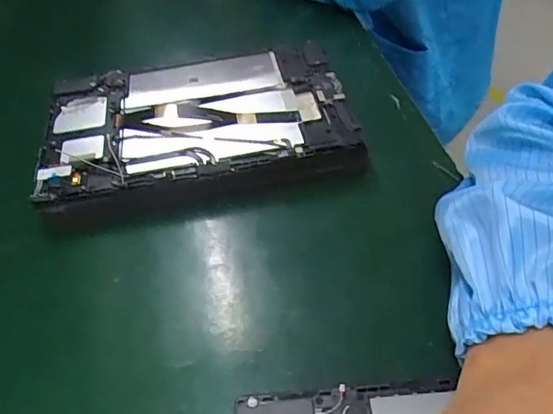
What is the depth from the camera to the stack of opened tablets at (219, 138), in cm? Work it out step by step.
Edges: (33, 178), (360, 127)
Real size across the view ≈ 27.1 cm
Size in pixels = √((360 - 33)² + (178 - 127)²) = 331 px
Focal length ≈ 490 px
Distance from the camera = focal length × real size / size in pixels = 490 × 27.1 / 331 = 40.1 cm
